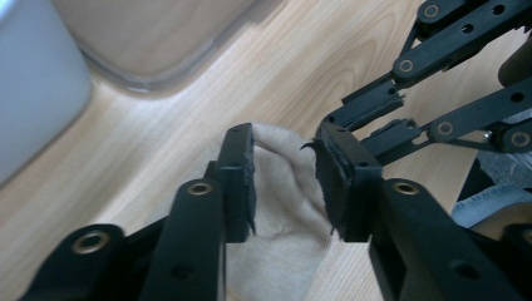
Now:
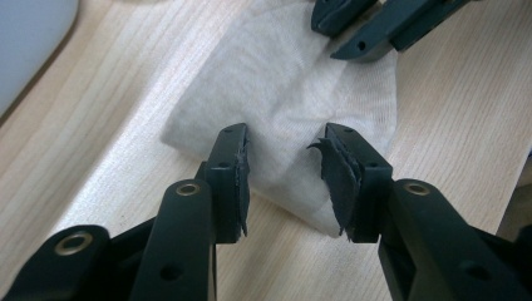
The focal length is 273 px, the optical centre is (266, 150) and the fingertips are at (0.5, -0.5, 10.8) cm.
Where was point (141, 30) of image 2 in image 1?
[139, 121]
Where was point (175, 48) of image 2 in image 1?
[166, 138]
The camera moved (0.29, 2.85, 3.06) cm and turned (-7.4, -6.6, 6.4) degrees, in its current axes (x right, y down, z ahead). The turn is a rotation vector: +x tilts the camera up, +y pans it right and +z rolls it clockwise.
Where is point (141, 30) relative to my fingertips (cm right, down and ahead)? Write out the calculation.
Same point in image 1: (139, 121)
Lens distortion: small
With the camera's turn undone = (139, 121) rotated by (7.4, 6.6, -6.4) degrees = (169, 99)
Shift in y = 99 − 30 = 69 px
Pixels from centre = 99 − 150 = -51 px
Depth = (focal length × move down − pixels from centre × move ahead) ÷ shift = (273 × 2.85 − (-51) × 3.06) ÷ 69 = (778.05 − (-156.06)) ÷ 69 = 934.11 ÷ 69 = 13.5 cm
Right of the camera = (x − centre x) × depth ÷ focal length = (141 − 266) × 13.5 ÷ 273 = -6.2 cm
Down from the camera = (y − centre y) × depth ÷ focal length = (30 − 150) × 13.5 ÷ 273 = -5.9 cm
Offset = (right, down, depth) − fingertips = (-6.2, -5.9, 13.5) − (0.5, -0.5, 10.8) = (-6.7, -5.4, 2.7) cm
Would the fingertips close on that exact spot? no
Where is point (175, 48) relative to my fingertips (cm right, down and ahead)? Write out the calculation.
Same point in image 1: (166, 138)
Lens distortion: small
With the camera's turn undone = (166, 138) rotated by (7.4, 6.6, -6.4) degrees = (197, 113)
Shift in y = 113 − 48 = 65 px
Pixels from centre = 113 − 150 = -37 px
Depth = (focal length × move down − pixels from centre × move ahead) ÷ shift = (273 × 2.85 − (-37) × 3.06) ÷ 65 = (778.05 − (-113.22)) ÷ 65 = 891.27 ÷ 65 = 13.7 cm
Right of the camera = (x − centre x) × depth ÷ focal length = (175 − 266) × 13.7 ÷ 273 = -4.6 cm
Down from the camera = (y − centre y) × depth ÷ focal length = (48 − 150) × 13.7 ÷ 273 = -5.1 cm
Offset = (right, down, depth) − fingertips = (-4.6, -5.1, 13.7) − (0.5, -0.5, 10.8) = (-5.1, -4.6, 2.9) cm
Would the fingertips close on that exact spot? no
